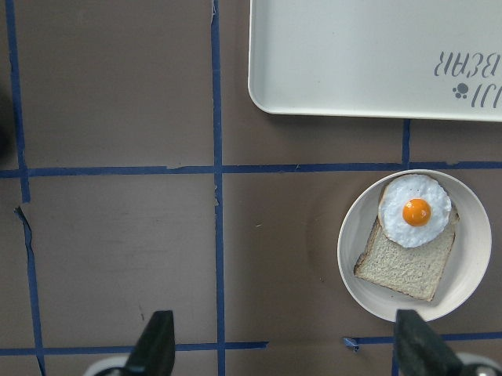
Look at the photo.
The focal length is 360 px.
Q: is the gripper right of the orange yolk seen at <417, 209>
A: no
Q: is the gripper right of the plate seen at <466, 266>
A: no
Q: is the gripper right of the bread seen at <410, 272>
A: no
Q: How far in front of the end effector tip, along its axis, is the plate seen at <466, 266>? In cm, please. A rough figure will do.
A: 31 cm
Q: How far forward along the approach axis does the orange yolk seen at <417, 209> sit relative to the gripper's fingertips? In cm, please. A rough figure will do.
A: 28 cm
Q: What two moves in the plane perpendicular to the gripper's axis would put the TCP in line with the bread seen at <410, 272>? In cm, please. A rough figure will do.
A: right: 19 cm / down: 8 cm
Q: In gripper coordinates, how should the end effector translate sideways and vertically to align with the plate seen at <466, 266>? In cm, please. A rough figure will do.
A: right: 26 cm / down: 8 cm
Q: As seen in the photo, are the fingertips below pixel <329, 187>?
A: yes
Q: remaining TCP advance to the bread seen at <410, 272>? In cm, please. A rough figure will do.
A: 30 cm
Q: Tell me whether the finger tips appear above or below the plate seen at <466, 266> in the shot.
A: below
